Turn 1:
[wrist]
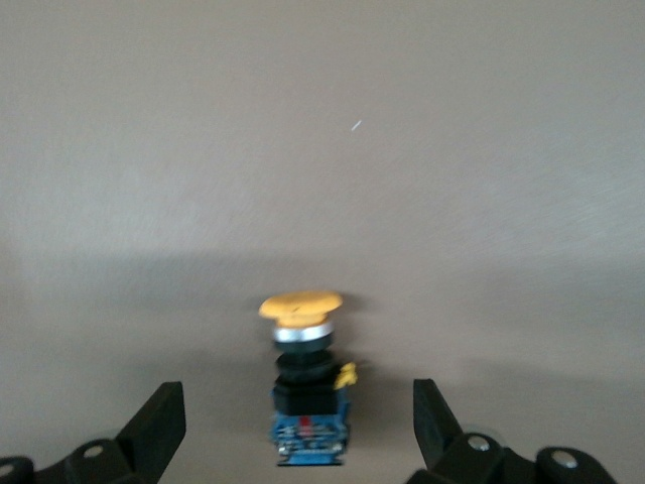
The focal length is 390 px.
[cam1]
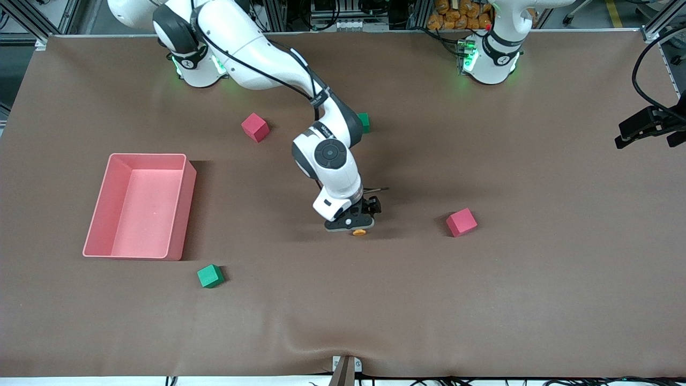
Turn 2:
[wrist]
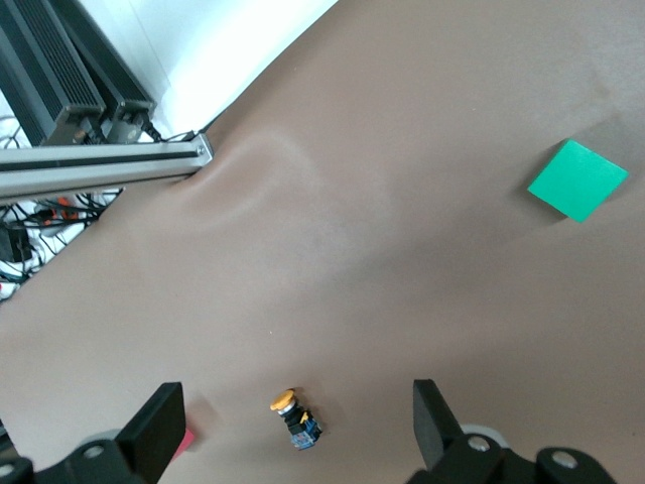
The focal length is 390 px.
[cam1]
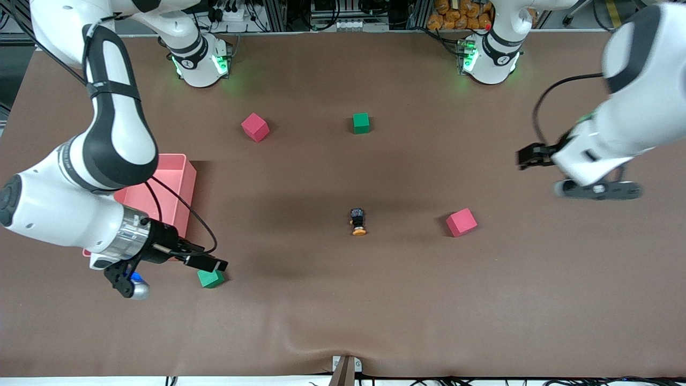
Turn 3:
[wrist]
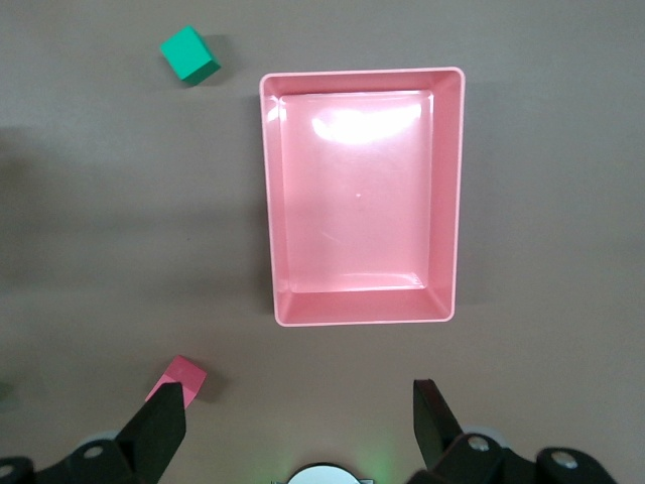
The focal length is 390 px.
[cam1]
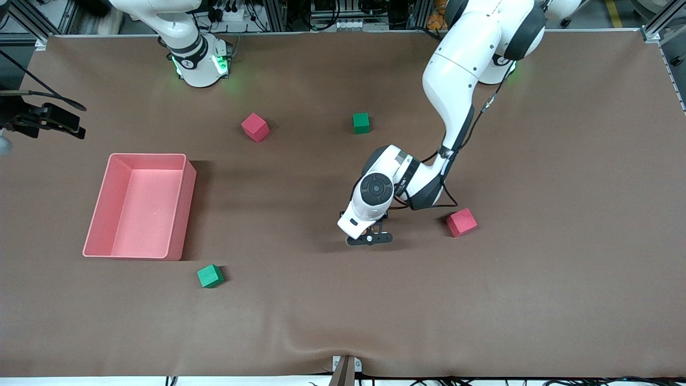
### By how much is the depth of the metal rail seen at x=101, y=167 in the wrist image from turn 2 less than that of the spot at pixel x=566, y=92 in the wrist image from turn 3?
7 inches

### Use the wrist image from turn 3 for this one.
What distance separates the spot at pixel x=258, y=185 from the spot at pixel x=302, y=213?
3 inches

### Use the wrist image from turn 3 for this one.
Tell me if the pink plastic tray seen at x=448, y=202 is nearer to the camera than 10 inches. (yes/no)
no

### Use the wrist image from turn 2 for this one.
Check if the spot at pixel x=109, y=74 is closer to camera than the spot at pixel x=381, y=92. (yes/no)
no

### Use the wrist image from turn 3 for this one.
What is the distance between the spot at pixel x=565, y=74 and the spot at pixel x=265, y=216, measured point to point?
19 inches

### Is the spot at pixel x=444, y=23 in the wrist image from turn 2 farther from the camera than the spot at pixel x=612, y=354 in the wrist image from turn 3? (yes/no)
no

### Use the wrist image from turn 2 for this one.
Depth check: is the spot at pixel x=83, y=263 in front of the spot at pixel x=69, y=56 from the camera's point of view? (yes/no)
no

